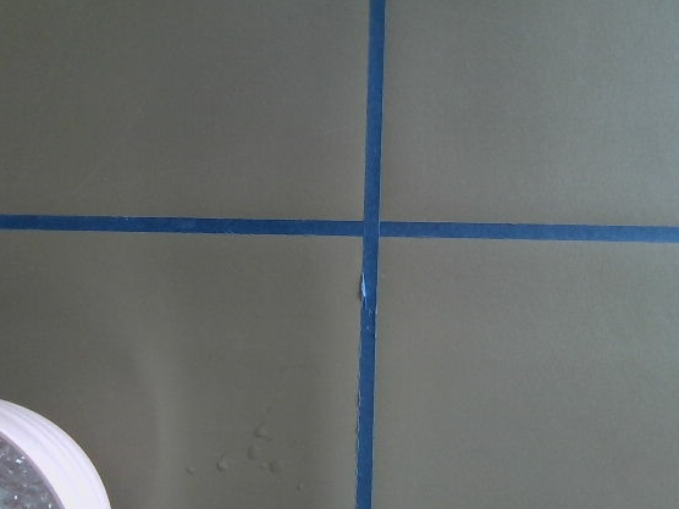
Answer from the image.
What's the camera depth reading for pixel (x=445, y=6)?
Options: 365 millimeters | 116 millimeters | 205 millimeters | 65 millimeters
365 millimeters
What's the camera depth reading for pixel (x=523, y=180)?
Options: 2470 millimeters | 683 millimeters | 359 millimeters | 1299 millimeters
359 millimeters
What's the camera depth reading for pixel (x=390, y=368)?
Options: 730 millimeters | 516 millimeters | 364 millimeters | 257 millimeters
364 millimeters
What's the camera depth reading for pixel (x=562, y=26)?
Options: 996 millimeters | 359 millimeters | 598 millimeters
359 millimeters
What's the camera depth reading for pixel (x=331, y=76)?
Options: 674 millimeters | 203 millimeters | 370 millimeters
370 millimeters
